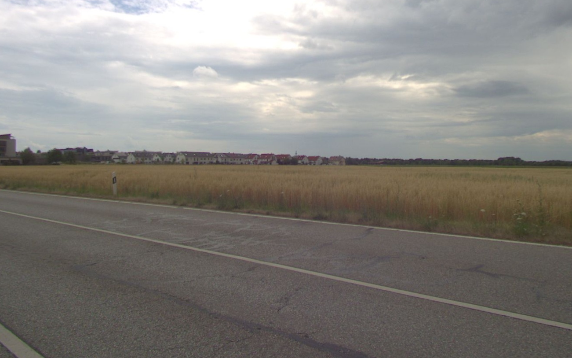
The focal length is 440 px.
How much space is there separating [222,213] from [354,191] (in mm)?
3714

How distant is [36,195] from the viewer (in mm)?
20092

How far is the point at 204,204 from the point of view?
1368 centimetres

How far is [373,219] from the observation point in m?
9.78

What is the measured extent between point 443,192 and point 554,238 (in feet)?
12.7

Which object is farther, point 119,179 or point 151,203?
point 119,179

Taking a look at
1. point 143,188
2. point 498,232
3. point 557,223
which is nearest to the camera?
point 498,232

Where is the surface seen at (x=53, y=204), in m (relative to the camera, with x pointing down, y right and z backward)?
(0.87, -8.23, -15.65)

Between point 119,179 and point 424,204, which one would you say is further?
point 119,179

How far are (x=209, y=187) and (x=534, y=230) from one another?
10813 mm

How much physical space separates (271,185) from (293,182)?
79 cm

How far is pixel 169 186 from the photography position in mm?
17823

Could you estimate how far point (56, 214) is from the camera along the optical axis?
496 inches

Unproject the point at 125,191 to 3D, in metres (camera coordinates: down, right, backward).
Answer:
(0.53, -7.01, -19.32)

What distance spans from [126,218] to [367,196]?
6336 mm

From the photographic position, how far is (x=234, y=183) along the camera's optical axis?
15.7 meters

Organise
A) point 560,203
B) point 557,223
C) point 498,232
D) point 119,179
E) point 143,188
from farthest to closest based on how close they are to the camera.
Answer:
1. point 119,179
2. point 143,188
3. point 560,203
4. point 557,223
5. point 498,232

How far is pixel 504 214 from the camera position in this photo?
31.5 ft

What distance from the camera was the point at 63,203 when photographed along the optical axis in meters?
16.2

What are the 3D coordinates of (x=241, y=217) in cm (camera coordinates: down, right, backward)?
(94, -113, -1105)

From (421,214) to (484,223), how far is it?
81.3 inches

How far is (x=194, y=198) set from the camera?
48.4 feet

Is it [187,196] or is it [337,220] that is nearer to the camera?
[337,220]
